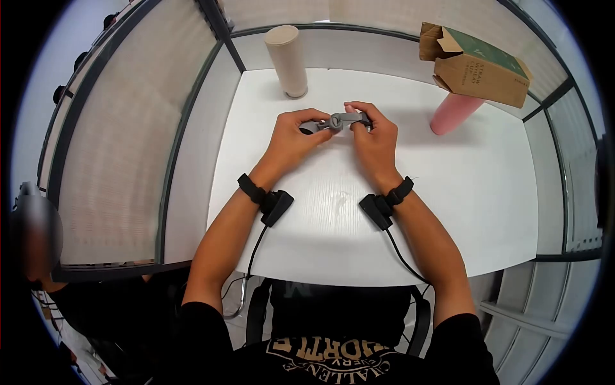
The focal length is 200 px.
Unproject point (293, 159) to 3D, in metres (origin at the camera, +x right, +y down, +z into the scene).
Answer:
(-0.030, -0.041, 0.325)

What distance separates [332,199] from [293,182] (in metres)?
0.081

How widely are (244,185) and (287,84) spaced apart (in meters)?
0.215

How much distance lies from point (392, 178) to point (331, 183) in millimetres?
116

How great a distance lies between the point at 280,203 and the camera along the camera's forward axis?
0.339m

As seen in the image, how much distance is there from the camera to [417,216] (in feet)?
0.945

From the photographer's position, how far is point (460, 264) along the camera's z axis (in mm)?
258

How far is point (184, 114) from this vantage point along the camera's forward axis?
0.896 ft

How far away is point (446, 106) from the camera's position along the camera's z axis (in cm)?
28.8

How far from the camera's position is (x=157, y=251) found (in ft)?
0.741

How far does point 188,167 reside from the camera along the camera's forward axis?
0.367 metres

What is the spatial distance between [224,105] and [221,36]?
0.173 m

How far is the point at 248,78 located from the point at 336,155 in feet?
0.985

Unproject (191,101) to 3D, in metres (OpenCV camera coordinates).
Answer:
(-0.213, -0.147, 0.280)

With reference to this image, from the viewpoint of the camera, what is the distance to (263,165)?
326 mm

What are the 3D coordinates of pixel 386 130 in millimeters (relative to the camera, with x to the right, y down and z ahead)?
(119, -86, 290)

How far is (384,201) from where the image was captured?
31.8 cm
